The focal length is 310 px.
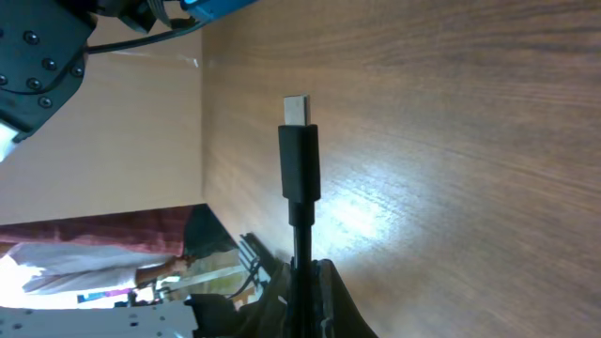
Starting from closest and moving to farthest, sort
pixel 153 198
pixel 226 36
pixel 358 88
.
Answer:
pixel 358 88, pixel 226 36, pixel 153 198

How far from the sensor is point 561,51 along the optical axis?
173 millimetres

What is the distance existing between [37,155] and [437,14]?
0.87 metres

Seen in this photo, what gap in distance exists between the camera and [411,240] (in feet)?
0.89

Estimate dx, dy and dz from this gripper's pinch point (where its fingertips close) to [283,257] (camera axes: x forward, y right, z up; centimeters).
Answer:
(39.4, -2.3, -10.9)

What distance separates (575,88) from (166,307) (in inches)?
16.00

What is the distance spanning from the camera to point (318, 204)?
1.284 ft

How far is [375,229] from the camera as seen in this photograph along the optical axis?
0.31 metres

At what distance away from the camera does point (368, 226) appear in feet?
1.04

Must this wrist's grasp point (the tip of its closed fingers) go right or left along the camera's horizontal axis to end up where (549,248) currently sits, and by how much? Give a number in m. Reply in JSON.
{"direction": "right", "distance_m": 0.153}

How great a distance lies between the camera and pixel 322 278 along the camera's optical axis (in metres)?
0.08

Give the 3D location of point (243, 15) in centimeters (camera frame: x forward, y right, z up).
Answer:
(55.7, -9.9, 28.0)

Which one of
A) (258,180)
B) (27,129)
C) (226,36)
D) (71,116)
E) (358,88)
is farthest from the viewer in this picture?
(71,116)

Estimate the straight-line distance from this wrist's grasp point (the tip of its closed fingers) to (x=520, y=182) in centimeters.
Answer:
17.6

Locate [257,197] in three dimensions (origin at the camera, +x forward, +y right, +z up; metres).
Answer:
(0.559, -0.073, -0.054)

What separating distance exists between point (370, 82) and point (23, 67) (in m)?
0.26

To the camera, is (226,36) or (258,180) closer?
(258,180)

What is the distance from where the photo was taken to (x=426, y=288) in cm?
26.1

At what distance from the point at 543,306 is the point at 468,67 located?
16.4 centimetres

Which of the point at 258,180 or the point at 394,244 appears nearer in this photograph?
the point at 394,244

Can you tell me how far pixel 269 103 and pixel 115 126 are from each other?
50.0cm

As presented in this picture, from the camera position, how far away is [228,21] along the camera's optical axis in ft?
2.05

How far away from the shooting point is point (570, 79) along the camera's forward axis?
170 millimetres

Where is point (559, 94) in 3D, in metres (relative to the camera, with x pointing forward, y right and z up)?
(0.174, 0.151, 0.043)

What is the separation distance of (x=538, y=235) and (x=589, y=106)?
0.260 feet

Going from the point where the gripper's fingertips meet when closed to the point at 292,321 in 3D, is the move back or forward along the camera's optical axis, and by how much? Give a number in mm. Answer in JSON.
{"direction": "back", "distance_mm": 21}

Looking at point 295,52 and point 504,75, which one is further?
point 295,52
